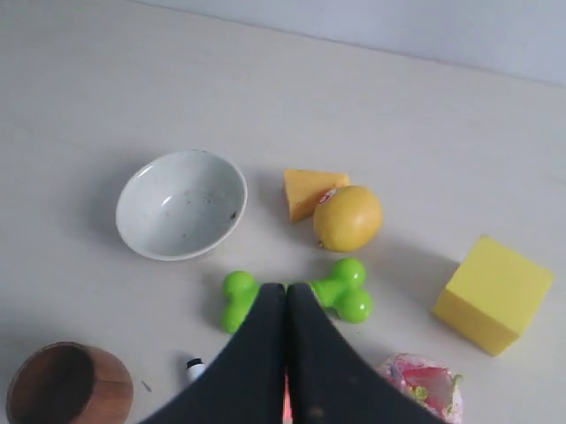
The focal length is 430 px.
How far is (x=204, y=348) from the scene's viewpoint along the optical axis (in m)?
0.392

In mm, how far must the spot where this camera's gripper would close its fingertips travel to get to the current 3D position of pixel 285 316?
23

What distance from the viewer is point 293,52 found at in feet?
2.001

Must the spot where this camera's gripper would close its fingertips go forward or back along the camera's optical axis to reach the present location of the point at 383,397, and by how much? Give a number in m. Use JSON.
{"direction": "back", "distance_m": 0.053}

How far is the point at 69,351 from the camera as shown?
0.329 metres

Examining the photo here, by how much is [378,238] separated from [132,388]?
25.9 centimetres

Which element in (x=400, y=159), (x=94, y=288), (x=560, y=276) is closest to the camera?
(x=560, y=276)

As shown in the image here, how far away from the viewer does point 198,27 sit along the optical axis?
66.0 cm

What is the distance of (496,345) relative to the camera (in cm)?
34.9

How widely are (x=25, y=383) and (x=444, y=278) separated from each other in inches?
14.03

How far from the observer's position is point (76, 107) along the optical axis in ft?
1.929

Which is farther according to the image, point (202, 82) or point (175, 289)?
point (202, 82)

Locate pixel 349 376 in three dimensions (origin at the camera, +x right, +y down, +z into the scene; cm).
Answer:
(1.1, 3.0, 7.3)

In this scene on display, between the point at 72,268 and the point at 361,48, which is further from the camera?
the point at 361,48

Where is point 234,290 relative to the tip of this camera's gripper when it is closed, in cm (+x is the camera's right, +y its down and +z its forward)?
(-4.4, 5.2, 27.3)

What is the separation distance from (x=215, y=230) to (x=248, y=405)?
1.294ft

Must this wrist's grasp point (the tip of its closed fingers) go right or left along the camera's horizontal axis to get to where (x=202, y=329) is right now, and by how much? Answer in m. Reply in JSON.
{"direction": "left", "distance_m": 0.075}

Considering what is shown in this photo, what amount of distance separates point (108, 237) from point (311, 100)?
0.292m

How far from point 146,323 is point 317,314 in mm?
355

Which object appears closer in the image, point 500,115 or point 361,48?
point 500,115

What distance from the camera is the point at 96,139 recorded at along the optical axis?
0.552m

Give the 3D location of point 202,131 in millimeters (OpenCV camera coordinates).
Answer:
(-98, -79, 543)

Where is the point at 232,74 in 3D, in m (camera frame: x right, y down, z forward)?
(-0.067, -0.164, 0.596)

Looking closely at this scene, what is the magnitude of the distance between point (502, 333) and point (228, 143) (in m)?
0.346

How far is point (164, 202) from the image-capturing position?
0.471 meters

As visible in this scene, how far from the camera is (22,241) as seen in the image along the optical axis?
476 mm

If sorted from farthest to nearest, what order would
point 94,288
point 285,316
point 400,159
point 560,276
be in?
point 400,159
point 94,288
point 560,276
point 285,316
